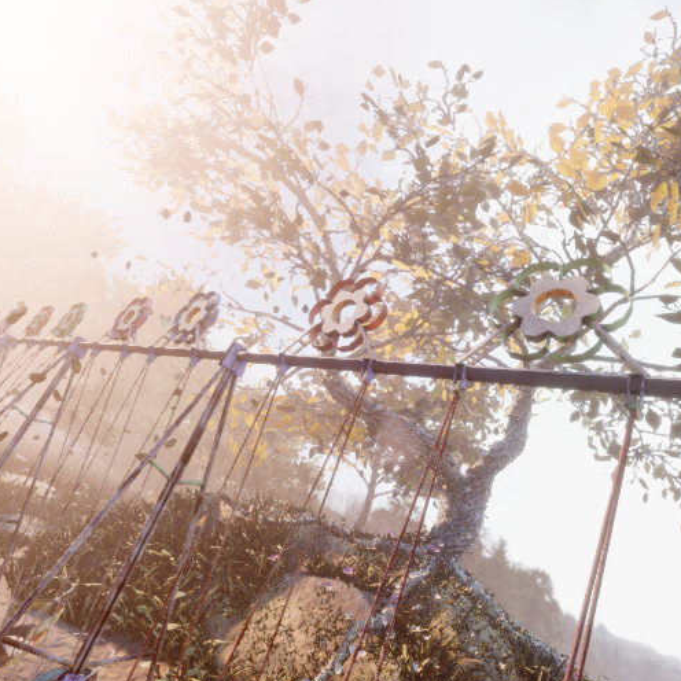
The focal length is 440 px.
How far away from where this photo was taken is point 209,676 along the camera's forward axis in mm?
9265

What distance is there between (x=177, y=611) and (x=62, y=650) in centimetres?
254

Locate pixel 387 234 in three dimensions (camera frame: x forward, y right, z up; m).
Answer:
(22.54, 2.35, 5.32)

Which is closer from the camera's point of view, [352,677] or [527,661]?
[352,677]

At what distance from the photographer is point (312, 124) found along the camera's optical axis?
1923 cm

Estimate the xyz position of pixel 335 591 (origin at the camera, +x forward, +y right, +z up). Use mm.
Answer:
(12661, -155, -7399)

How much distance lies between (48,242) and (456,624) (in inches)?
2897

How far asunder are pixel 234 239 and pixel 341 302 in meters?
19.4

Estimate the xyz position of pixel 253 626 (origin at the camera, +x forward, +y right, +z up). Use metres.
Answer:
(11.39, -2.35, -7.69)

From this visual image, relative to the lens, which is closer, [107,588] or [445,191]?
[107,588]

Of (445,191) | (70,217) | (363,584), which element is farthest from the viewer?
(70,217)

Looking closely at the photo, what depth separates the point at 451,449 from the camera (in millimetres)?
25457

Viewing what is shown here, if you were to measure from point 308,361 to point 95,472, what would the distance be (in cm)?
5434

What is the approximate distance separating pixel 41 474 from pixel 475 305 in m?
27.0

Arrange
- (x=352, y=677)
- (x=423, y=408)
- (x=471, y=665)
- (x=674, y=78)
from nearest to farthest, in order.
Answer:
(x=352, y=677), (x=471, y=665), (x=423, y=408), (x=674, y=78)

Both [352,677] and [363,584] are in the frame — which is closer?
[352,677]

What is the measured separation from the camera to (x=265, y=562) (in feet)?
43.0

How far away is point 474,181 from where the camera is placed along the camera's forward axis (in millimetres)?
21302

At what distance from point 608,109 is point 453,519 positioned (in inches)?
952

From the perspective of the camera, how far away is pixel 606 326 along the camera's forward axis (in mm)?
3880

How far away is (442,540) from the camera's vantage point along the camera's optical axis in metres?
17.9

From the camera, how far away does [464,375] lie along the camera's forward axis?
4310mm

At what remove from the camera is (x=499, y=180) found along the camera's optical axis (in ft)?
81.6
